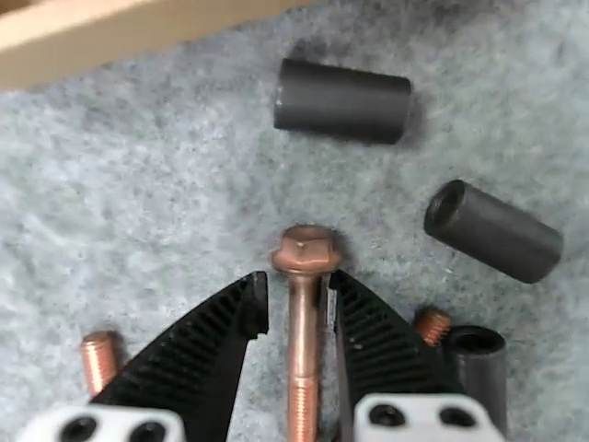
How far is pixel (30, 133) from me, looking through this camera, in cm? About 12.0 centimetres
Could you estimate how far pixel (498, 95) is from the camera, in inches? About 4.6 inches
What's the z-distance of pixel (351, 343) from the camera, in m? About 0.098 metres
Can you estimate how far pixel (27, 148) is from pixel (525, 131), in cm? About 14.3 centimetres
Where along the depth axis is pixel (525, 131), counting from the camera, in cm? About 11.9 centimetres
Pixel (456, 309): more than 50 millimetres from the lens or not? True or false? True
